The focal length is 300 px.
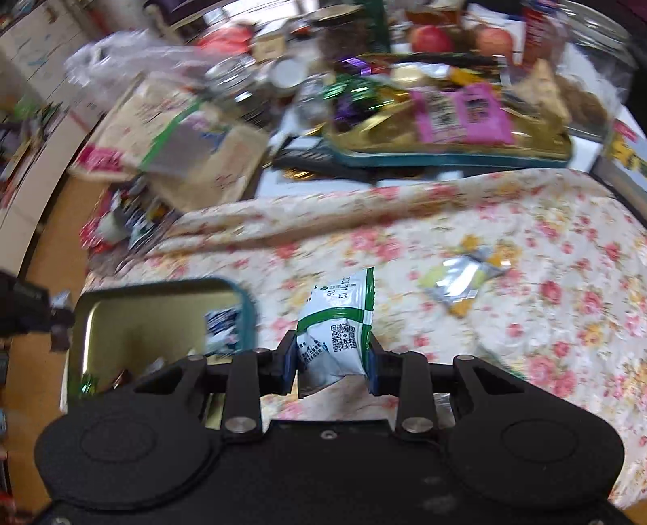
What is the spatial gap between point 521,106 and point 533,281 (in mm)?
202

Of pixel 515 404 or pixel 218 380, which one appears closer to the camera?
pixel 515 404

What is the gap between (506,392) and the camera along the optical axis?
0.226 ft

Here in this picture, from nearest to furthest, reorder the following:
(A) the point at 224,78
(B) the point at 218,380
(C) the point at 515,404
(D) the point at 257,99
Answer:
(C) the point at 515,404, (B) the point at 218,380, (A) the point at 224,78, (D) the point at 257,99

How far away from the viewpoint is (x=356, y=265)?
0.290 meters

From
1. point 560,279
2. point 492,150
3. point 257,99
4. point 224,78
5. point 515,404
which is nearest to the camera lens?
point 515,404

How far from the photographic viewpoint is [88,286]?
1.203ft

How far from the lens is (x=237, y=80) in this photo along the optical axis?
0.328 meters

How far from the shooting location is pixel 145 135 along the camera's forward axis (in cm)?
28.9

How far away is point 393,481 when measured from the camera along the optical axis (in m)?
0.042

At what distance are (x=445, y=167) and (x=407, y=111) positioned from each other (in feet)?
0.239

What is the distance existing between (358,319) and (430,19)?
609 mm

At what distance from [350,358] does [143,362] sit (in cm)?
30.5

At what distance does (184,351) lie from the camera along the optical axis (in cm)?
29.2

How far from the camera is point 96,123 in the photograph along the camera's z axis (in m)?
1.518

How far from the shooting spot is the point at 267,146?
369 mm

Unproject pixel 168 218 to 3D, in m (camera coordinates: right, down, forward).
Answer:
(-0.210, -0.061, 0.347)

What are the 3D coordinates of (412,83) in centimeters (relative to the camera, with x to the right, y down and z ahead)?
(8.9, -19.9, 27.9)

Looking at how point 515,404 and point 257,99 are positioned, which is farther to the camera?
point 257,99

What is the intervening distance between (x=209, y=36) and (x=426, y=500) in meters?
0.733

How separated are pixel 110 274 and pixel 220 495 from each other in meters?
0.426

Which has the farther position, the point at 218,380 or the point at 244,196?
the point at 244,196

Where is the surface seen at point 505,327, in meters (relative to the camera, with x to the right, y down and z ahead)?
(0.154, 0.055, 0.231)
